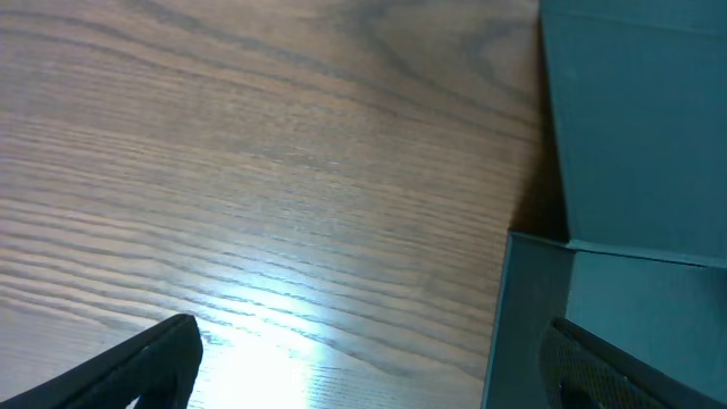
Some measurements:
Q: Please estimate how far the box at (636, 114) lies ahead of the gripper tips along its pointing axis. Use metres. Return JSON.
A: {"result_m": 0.166}
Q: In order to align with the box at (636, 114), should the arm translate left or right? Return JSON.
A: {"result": "right"}
